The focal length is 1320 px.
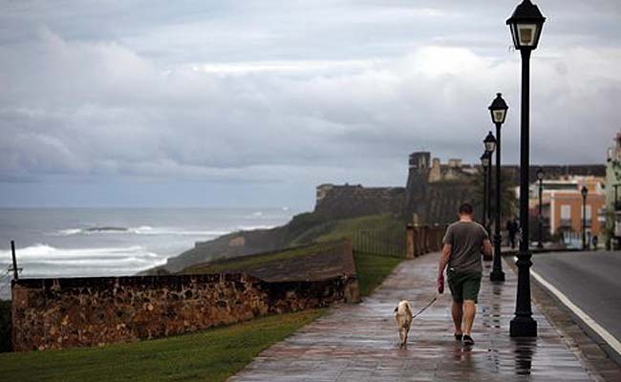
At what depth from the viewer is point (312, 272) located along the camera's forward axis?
30625 millimetres

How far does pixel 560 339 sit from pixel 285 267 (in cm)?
1884

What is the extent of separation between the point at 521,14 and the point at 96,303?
10.8 metres

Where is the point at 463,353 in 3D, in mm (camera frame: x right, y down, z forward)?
(1870, 1987, 16062)

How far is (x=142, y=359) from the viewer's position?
56.9 ft

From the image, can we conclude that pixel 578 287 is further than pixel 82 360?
Yes

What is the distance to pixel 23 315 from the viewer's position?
24.7 m

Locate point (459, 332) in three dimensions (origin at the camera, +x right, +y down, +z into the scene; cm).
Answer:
(198, 189, 1758)

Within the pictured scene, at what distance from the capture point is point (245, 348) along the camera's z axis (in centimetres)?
1684

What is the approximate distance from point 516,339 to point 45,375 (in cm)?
625

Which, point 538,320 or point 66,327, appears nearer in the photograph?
point 538,320

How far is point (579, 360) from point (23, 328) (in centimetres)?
1259

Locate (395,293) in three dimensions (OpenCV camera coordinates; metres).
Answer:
(1.72, 2.09, 26.84)

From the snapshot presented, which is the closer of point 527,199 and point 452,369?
point 452,369

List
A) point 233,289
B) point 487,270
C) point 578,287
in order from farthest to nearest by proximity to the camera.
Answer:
point 487,270 → point 578,287 → point 233,289

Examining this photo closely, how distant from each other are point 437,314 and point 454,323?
357cm

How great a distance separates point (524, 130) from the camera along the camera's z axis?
59.4 feet

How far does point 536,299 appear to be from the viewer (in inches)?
1003

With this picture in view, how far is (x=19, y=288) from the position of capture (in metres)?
24.8

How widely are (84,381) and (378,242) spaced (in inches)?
2156

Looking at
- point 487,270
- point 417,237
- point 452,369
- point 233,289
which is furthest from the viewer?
point 417,237

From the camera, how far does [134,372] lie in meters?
15.6

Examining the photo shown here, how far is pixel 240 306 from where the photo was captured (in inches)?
973
